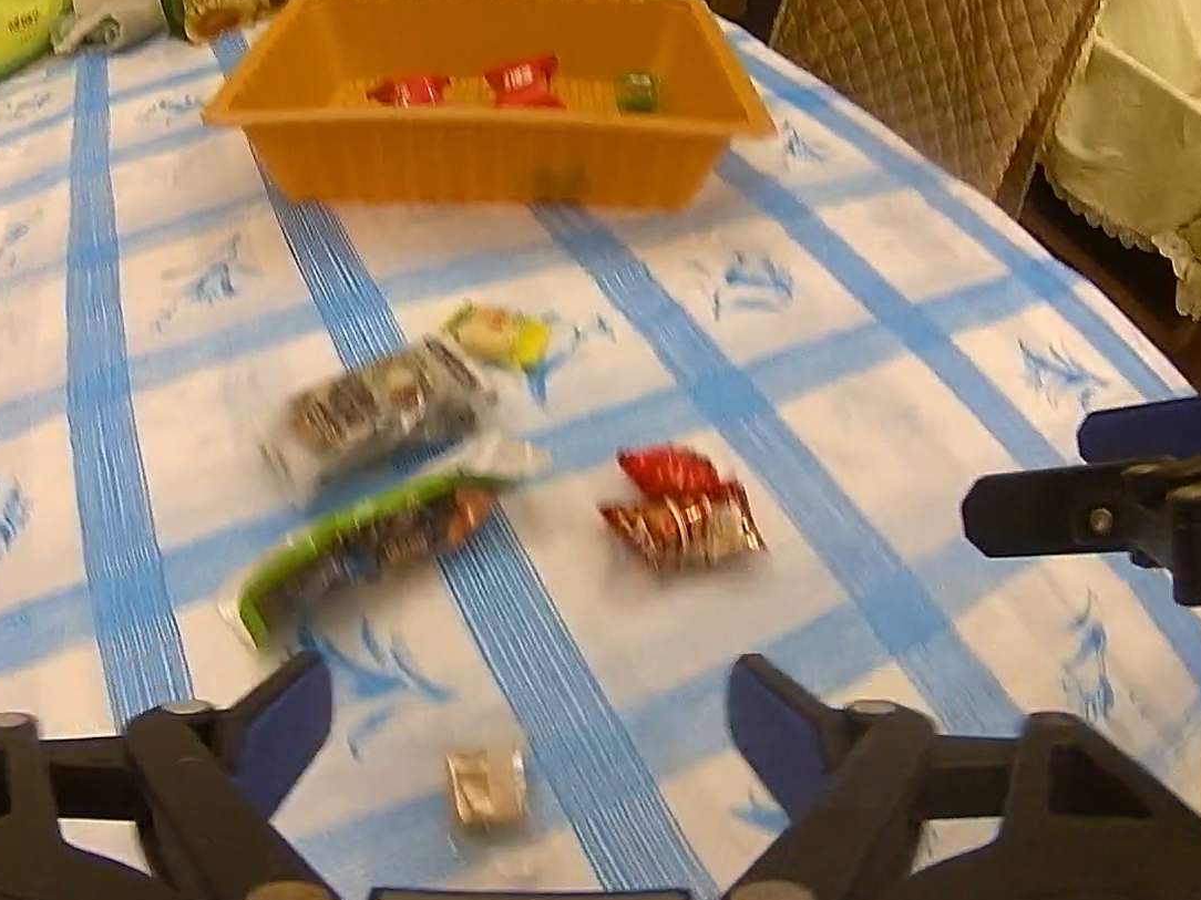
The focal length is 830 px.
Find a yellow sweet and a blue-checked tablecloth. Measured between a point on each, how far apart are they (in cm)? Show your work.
Yellow sweet: at (501, 333), depth ≈ 32.8 cm
Blue-checked tablecloth: at (831, 297), depth ≈ 37.1 cm
Offset in the image plane ≈ 15.8 cm
Depth offset = 37.1 − 32.8 = 4.3 cm
Distance = √(offset in the image plane² + depth offset²) = √(15.8² + 4.3²) = 16.4 cm
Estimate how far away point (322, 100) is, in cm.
47.5
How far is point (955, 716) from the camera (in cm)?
23.5
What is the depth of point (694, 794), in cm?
22.1
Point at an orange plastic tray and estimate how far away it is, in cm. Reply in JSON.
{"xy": [488, 147], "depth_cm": 37.1}
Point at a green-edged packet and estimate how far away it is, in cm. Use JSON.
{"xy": [360, 546], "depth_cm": 24.3}
